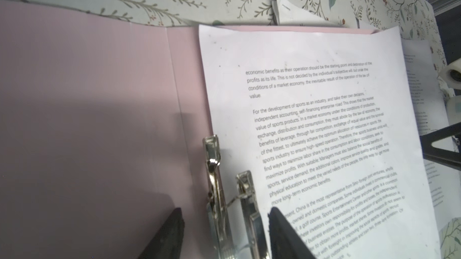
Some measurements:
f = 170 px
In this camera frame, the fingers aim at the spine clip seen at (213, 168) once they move up.
